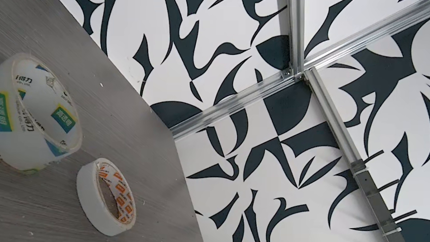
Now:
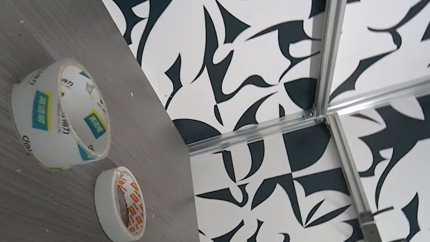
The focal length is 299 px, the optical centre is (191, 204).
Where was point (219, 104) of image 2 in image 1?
[194, 80]
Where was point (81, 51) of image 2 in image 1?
[38, 47]
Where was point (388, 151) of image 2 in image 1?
[371, 96]
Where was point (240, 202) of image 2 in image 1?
[232, 175]
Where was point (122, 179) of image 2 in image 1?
[103, 171]
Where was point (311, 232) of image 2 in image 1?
[306, 192]
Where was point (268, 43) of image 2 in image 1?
[232, 6]
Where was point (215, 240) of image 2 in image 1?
[213, 218]
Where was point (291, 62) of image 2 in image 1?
[259, 22]
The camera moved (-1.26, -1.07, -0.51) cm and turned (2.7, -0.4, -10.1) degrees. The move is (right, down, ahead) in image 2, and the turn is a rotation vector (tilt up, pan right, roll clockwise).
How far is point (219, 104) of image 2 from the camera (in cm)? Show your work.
Match in image 1: (194, 80)
Lens distortion: small, but non-square pixels can throw off triangulation
Depth by eye ≈ 83.7 cm
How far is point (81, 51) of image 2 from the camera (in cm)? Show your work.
Match in image 1: (38, 47)
Lens distortion: small, but non-square pixels can throw off triangulation
Depth by eye ≈ 39.7 cm
